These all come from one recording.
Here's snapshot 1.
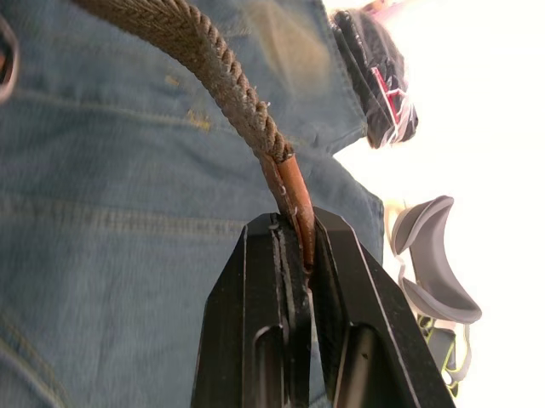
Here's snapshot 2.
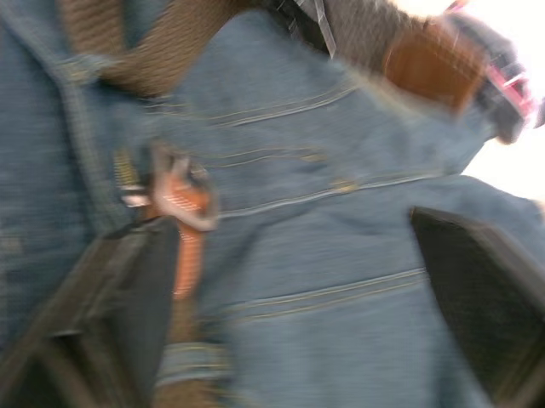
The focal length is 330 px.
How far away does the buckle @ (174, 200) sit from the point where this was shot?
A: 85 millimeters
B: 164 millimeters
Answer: B
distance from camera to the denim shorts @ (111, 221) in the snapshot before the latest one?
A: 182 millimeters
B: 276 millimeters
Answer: A
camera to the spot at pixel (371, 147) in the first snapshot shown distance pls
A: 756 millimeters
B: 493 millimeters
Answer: B
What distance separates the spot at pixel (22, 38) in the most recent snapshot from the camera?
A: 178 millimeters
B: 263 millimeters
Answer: A
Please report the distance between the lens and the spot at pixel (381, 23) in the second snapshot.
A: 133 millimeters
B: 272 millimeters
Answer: A
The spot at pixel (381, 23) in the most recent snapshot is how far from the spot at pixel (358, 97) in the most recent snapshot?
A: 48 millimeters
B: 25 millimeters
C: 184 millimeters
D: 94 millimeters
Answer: C
